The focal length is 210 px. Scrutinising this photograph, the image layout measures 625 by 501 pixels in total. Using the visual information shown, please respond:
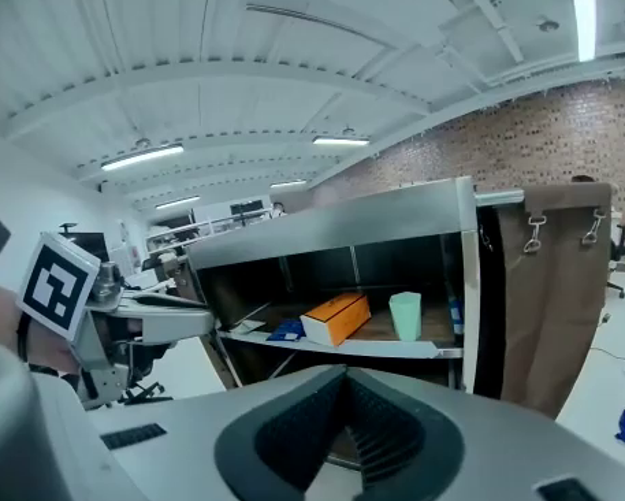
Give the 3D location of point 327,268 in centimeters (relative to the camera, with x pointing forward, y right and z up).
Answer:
(88.8, 6.4, -8.0)

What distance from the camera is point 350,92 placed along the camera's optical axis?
7.732 ft

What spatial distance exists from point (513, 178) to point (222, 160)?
534.4cm

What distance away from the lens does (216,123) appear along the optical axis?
9.330 ft

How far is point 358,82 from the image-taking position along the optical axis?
2.305m

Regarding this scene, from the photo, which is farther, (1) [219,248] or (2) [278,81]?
(2) [278,81]

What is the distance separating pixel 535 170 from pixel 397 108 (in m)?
2.414

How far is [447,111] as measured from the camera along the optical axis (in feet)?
8.764

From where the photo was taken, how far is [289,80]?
6.501 ft

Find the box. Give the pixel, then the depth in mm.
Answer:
[335,316], 437 mm

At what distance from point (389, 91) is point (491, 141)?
1731 millimetres

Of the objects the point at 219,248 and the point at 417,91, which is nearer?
the point at 219,248

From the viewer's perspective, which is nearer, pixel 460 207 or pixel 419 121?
pixel 460 207

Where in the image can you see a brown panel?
[560,288]

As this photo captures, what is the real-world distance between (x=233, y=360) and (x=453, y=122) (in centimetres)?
414.8

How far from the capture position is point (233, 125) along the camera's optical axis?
3.013 metres

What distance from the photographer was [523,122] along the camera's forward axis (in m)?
1.736

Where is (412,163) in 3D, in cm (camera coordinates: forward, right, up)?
(356.1, 187.0, 173.1)

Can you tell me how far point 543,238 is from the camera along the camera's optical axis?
20.3 cm

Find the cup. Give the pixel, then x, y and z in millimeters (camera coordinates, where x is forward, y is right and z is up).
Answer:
(405, 316), at (369, 183, -133)
